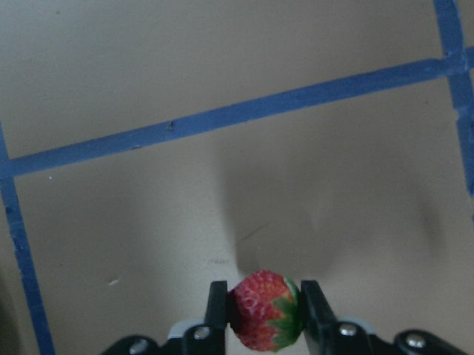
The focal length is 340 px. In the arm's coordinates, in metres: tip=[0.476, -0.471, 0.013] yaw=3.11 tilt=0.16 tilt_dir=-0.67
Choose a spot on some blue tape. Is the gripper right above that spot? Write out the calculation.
Blue tape: pixel (7, 184)
Going straight down, the gripper lands at: (264, 302)
Error right in the picture ≈ -0.142 m
Error up in the picture ≈ 0.058 m
Picture right, in the arm's axes = (cos(yaw), sin(yaw)) = (cos(3.11), sin(3.11)) = (-1.000, 0.032)
Picture up, in the arm's axes = (-sin(yaw), cos(yaw)) = (-0.032, -1.000)
Move = error right × picture right + error up × picture up = -0.142 × (-1.000, 0.032) + 0.058 × (-0.032, -1.000) = (0.140, -0.063) m
Goal = tip + move = (0.476, -0.471) + (0.140, -0.063) = (0.616, -0.534) m
Distance to move = √(0.140² + (-0.063)²) = 0.154 m
Lined up (within 0.02 m)? 0.154 ≥ 0.02, so no
